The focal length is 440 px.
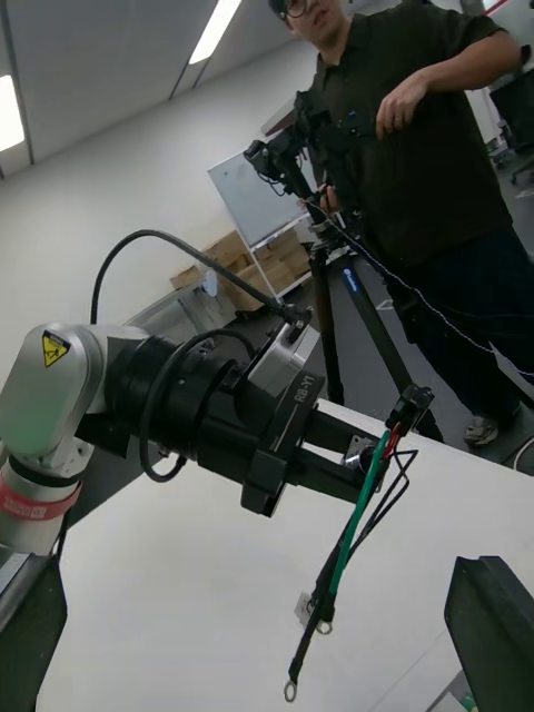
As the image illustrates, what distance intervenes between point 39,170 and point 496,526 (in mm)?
5671

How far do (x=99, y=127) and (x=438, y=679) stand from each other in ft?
19.516

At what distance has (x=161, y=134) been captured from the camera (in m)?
5.323

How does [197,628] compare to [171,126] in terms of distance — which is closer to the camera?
[197,628]

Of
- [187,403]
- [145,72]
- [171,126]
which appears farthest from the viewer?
[171,126]

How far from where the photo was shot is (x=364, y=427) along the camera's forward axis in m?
0.851

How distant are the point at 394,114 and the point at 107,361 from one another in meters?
1.059

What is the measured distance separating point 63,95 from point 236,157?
1.740 meters

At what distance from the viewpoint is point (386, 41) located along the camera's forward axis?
115.1cm

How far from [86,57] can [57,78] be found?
318 mm

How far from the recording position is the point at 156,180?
528.6 centimetres

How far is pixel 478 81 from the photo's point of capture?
3.491ft

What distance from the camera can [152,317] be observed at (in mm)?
5412

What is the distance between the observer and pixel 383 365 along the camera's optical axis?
2.777 m

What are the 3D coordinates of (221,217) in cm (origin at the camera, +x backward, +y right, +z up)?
(-557.9, -49.5, 178.5)

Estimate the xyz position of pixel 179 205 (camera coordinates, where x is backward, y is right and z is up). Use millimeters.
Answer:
(-5386, -1000, 1877)

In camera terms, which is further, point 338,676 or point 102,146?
point 102,146

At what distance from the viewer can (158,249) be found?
5316 mm

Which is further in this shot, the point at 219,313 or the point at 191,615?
the point at 219,313

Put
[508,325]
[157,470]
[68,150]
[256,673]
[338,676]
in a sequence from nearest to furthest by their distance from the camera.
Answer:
[338,676], [256,673], [157,470], [508,325], [68,150]

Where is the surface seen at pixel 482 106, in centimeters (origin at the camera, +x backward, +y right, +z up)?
(-420.5, 215.4, 244.3)

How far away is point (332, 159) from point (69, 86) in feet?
13.794

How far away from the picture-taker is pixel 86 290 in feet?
16.652
